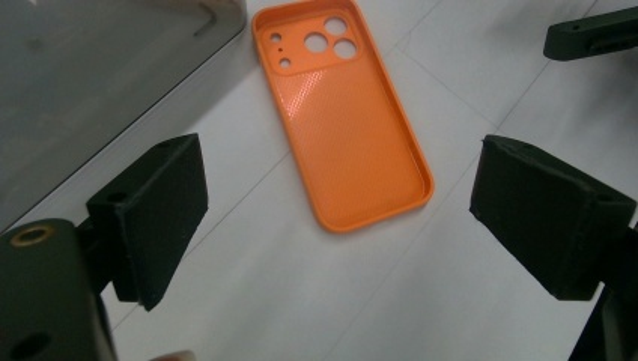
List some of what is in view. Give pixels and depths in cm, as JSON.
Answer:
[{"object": "case", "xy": [346, 113], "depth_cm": 21.1}]

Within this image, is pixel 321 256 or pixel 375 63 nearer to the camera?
pixel 321 256

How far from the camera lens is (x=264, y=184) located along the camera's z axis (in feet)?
0.638

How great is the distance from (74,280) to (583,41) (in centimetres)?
23.6

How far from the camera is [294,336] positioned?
174 mm

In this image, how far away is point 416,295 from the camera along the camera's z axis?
0.616 feet

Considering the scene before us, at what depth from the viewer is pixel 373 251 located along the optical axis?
192 millimetres

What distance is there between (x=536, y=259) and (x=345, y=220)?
0.122 m

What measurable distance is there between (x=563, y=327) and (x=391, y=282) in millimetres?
108

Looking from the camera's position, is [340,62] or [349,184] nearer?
[349,184]

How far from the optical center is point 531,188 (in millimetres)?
75

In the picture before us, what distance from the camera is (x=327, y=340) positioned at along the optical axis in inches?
6.90

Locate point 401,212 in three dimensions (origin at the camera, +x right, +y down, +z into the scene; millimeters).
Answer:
(50, 20, 195)

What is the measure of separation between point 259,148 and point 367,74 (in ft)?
0.294

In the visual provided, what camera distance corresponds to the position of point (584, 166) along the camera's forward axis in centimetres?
22.5

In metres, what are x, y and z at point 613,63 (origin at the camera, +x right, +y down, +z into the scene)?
(0.231, -0.091, 0.253)

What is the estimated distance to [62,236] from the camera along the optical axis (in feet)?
0.208

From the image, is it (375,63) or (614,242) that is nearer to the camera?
(614,242)
